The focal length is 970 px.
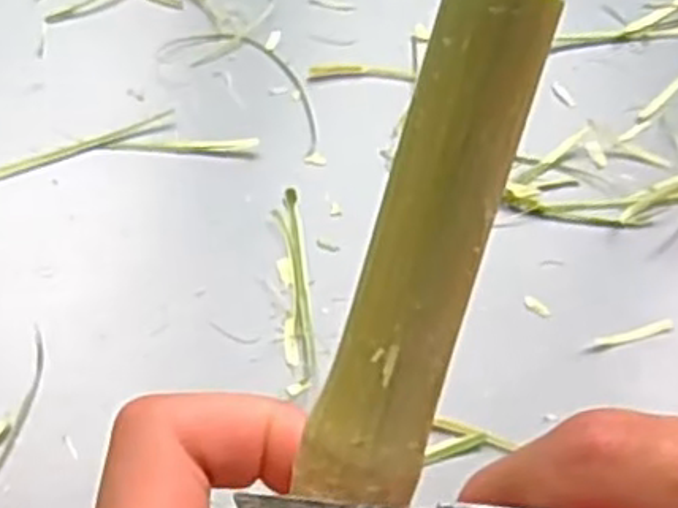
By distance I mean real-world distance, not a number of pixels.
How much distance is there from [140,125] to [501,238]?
12.9 cm

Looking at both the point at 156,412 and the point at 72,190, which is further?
the point at 72,190

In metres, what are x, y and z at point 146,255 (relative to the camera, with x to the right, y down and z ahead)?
(-0.061, 0.000, 0.299)

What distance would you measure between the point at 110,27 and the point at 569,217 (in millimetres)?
183

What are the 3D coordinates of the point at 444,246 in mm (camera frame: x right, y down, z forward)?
(15, -1, 148)

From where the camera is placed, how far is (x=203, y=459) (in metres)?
0.169

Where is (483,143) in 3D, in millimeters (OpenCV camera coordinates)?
(21, -16, 145)

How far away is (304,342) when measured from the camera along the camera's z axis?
0.952 feet

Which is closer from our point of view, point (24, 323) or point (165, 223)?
point (24, 323)

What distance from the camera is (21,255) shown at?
29.0cm

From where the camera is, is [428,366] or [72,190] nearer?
[428,366]

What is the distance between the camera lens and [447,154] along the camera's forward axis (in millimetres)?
145

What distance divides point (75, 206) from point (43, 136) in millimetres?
33

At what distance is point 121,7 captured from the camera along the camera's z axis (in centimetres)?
37.1

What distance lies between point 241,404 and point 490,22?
0.264 feet

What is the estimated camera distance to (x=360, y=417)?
15.1 cm

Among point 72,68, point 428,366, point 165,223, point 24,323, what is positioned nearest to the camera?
point 428,366

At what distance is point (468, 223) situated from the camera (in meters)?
0.148

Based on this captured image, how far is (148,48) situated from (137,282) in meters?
0.110

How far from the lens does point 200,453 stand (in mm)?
169

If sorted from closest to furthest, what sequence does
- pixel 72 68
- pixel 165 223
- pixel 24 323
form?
1. pixel 24 323
2. pixel 165 223
3. pixel 72 68

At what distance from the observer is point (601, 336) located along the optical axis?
310 millimetres

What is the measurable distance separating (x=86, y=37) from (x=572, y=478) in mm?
264
